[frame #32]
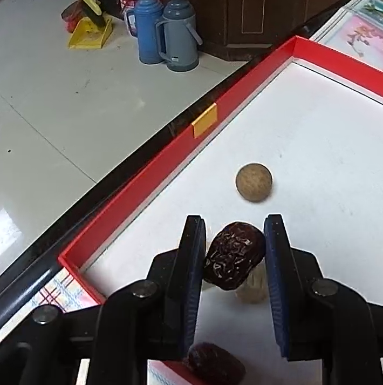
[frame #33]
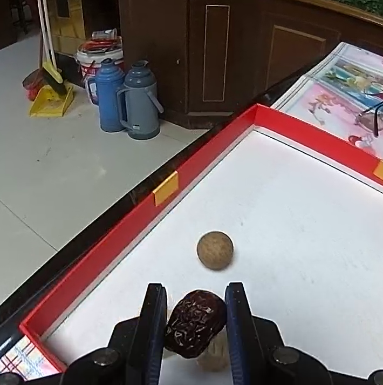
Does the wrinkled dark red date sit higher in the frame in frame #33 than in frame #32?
no
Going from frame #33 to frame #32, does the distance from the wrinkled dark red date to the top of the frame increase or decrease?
decrease
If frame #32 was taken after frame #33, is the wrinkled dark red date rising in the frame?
yes
